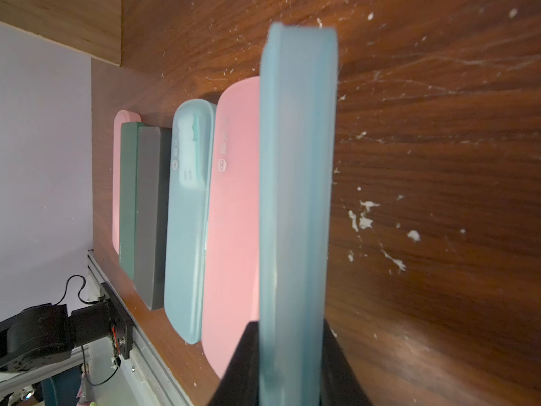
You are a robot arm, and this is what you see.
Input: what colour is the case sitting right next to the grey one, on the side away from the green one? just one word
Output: blue
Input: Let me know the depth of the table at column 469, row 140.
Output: 3.6 inches.
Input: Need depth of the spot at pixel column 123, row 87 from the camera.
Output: 16.3 inches.
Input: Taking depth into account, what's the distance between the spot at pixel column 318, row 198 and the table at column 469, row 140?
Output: 3.1 inches.
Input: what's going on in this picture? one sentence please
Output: a gripper is holding a light blue case over a scuffed brown wooden table, next to a row of pink, green, grey and light blue cases.
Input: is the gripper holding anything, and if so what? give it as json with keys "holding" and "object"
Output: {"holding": true, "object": "light blue case"}
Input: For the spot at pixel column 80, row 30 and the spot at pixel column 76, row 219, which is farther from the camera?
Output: The spot at pixel column 76, row 219.
